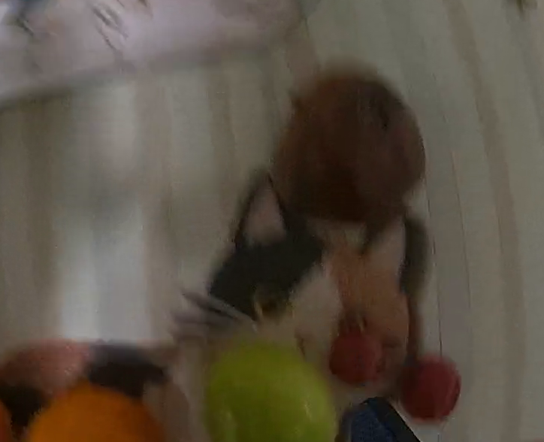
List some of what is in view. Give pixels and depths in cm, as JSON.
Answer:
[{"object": "brown fruit", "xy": [353, 152], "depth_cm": 17.1}, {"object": "patterned plate", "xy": [38, 55], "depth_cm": 23.2}]

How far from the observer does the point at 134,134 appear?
0.761 feet

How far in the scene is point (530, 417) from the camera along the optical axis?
8.20 inches

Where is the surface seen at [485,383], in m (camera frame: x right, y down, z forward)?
(0.114, 0.078, 0.212)

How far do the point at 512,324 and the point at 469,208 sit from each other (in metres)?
0.063

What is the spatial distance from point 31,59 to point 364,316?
0.751ft

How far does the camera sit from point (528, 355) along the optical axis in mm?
213

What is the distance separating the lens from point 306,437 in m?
0.173

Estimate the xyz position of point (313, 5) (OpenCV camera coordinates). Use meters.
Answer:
(0.028, -0.118, 0.238)

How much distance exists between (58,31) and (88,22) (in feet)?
0.062

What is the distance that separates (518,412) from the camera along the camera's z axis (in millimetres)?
209

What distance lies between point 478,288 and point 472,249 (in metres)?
0.019

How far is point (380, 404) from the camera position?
0.103m

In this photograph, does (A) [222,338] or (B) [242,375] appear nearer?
(B) [242,375]

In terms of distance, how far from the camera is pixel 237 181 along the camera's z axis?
22.7 centimetres

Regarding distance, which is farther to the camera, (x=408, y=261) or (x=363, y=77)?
(x=408, y=261)

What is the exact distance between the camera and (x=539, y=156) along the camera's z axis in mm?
225
